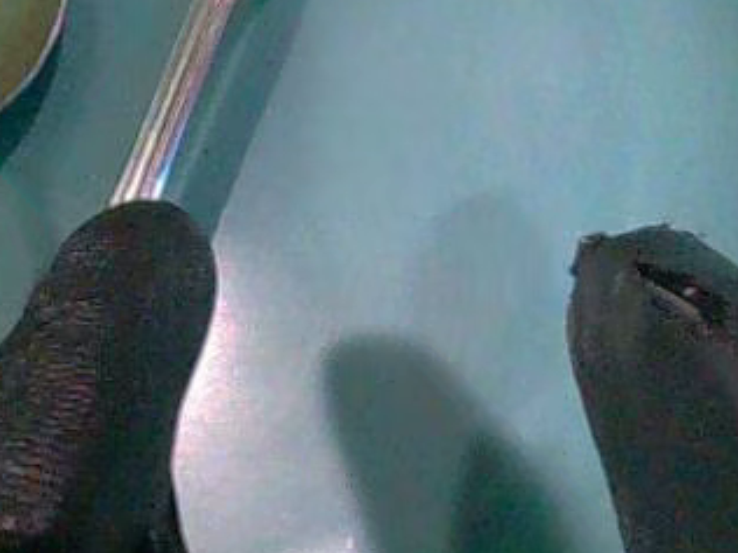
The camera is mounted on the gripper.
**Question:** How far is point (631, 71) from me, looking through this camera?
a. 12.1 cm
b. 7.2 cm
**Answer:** a. 12.1 cm

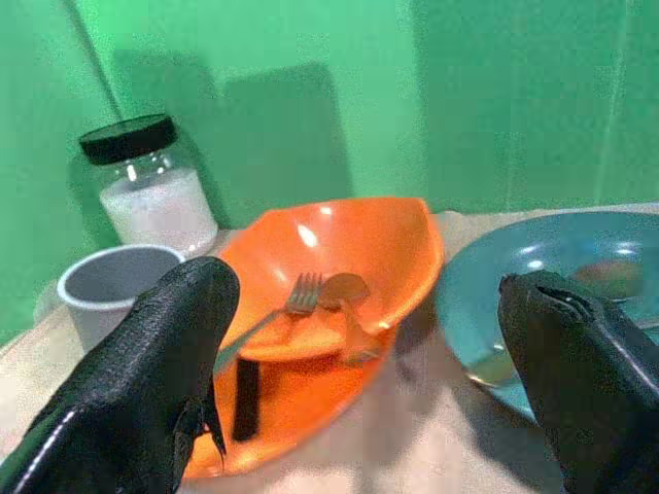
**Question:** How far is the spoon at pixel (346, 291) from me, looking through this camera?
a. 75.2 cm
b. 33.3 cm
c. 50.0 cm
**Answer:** b. 33.3 cm

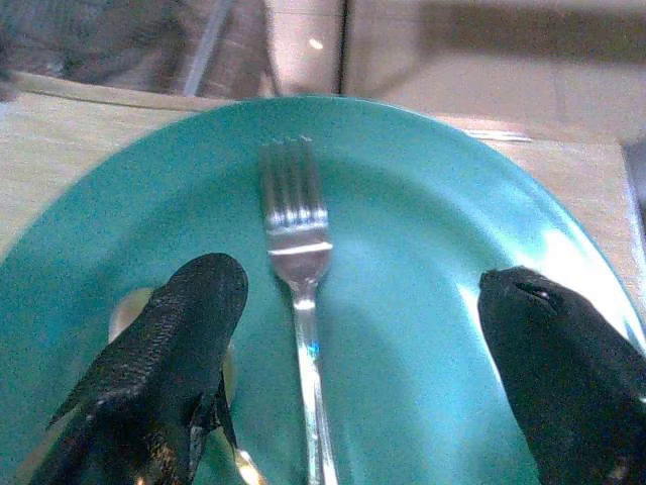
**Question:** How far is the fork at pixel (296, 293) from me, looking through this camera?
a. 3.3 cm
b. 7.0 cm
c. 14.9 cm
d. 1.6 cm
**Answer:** c. 14.9 cm

